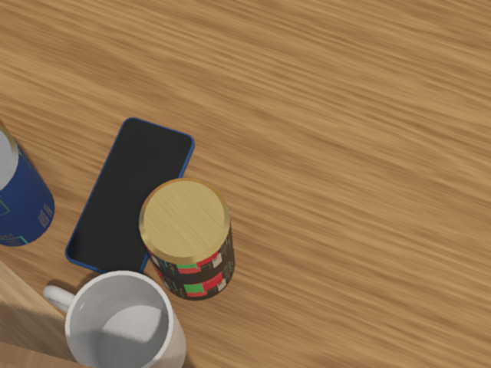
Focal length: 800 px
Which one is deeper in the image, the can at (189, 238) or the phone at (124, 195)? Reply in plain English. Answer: My answer is the phone.
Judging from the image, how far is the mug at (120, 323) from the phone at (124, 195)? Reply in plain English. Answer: Roughly 11.2 centimetres.
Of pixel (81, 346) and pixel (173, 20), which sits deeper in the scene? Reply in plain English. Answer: Pixel (173, 20) lies farther out.
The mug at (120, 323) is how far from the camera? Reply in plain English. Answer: It's 66.5 centimetres away.
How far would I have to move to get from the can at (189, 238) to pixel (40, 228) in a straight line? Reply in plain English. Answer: About 17.7 centimetres apart.
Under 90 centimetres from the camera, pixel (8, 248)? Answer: yes
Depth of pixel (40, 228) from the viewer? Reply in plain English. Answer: It's roughly 68.4 centimetres from the lens.
